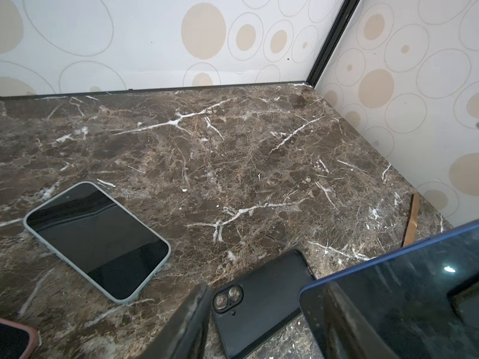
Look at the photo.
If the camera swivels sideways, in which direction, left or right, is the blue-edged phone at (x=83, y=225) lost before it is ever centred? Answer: right
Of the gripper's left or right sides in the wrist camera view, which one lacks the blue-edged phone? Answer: right
